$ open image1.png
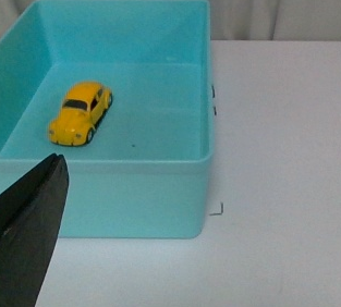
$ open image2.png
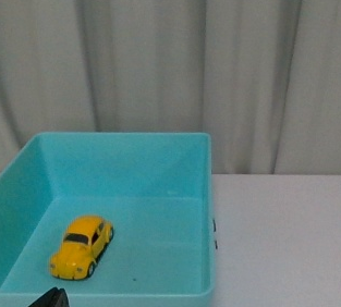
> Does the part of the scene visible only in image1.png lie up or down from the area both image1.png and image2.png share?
Down.
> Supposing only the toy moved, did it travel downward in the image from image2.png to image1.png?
No.
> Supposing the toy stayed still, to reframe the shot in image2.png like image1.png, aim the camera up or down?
Down.
